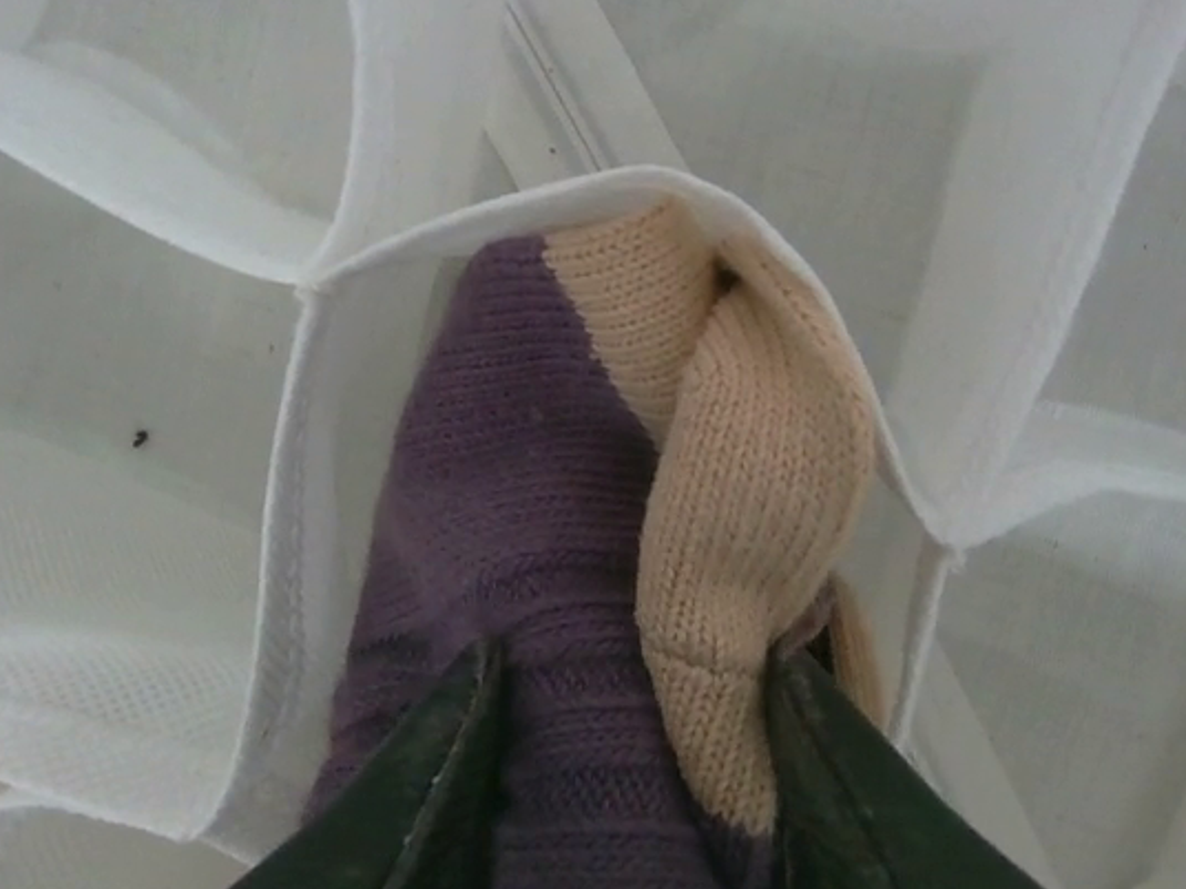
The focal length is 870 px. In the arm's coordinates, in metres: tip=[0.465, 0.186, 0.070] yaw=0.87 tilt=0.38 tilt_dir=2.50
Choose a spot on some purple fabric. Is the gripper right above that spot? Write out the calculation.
Purple fabric: at (510, 511)
Where the gripper would land: (633, 684)
Error right in the image ≈ -0.011 m
Error up in the image ≈ 0.021 m
Image right, in the arm's axes = (cos(yaw), sin(yaw)) = (cos(0.87), sin(0.87)) = (0.645, 0.764)
Image up, in the arm's axes = (-sin(yaw), cos(yaw)) = (-0.764, 0.645)
Move = error right · image right + error up · image up = -0.011 · (0.645, 0.764) + 0.021 · (-0.764, 0.645) = (-0.023, 0.005) m
New position = tip + move = (0.465, 0.186) + (-0.023, 0.005) = (0.442, 0.191) m
Length of the move = √((-0.023)² + 0.005²) = 0.024 m
Lined up (within 0.02 m)? 0.024 ≥ 0.02, so no
